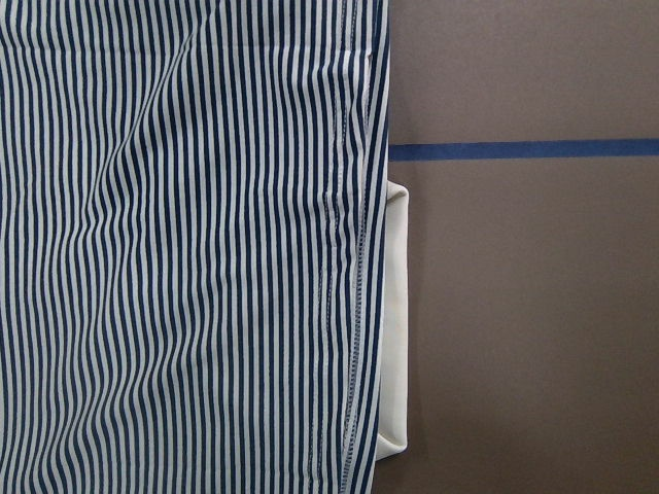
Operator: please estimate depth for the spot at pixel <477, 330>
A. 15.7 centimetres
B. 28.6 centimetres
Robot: B
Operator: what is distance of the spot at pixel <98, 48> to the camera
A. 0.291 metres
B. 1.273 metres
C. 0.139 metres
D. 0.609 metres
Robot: A
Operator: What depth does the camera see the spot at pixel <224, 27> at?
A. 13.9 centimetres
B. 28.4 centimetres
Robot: B
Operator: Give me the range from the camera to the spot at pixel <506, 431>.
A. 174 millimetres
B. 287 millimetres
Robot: B
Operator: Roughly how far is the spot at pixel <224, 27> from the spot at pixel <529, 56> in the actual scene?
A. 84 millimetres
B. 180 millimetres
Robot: B
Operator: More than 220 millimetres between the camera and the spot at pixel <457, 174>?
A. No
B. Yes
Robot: B
